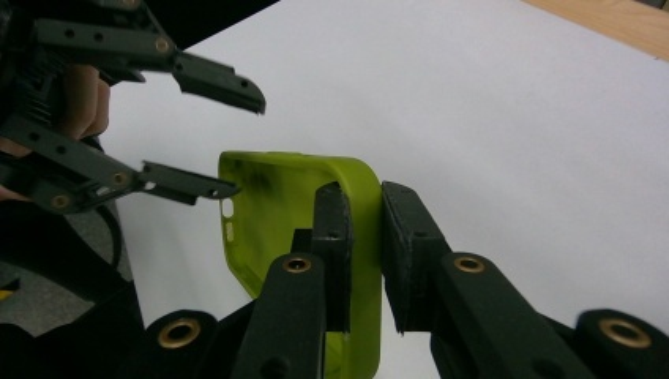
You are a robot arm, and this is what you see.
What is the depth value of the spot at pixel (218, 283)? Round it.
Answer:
28 centimeters
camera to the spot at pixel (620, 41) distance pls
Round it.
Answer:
35 centimeters
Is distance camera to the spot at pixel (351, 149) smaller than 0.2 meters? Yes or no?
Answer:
no
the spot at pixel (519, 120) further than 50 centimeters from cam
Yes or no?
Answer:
no
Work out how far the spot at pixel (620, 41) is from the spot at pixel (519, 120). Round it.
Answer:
17 centimeters
